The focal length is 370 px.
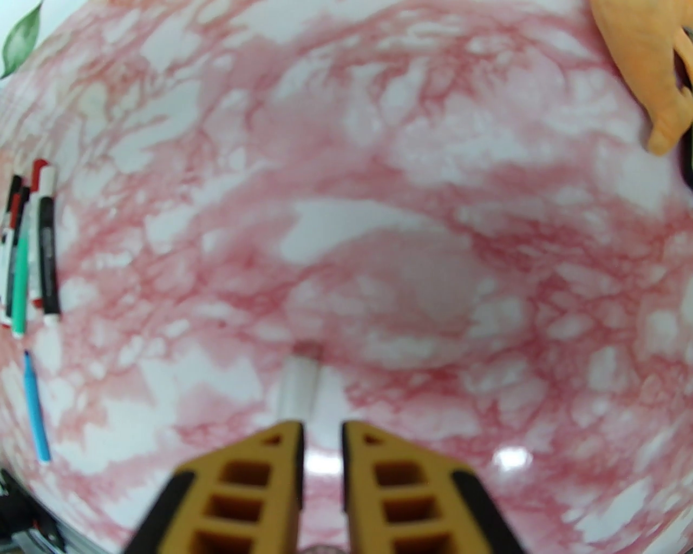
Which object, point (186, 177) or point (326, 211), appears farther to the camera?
point (186, 177)

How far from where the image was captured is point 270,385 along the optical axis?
167mm

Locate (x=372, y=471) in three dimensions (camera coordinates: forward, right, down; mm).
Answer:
(64, 10, 43)

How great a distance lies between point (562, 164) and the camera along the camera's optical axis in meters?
0.14

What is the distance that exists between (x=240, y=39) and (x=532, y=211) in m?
0.20

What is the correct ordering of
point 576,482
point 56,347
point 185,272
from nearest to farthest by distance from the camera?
point 576,482, point 185,272, point 56,347

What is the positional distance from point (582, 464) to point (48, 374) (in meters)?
0.39

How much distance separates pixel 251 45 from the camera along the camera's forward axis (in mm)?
194

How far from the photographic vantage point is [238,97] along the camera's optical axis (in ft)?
0.63

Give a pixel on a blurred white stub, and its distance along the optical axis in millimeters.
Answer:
[299, 384], 161 millimeters

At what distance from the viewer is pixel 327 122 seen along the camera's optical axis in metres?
0.17

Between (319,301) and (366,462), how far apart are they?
101 millimetres

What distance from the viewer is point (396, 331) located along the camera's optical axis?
15.2cm

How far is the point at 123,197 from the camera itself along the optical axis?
213mm

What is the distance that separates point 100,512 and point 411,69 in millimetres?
407

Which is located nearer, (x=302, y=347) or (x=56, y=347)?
(x=302, y=347)

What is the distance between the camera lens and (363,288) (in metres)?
0.16

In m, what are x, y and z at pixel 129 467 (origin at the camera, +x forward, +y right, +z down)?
(0.193, -0.140, 0.147)
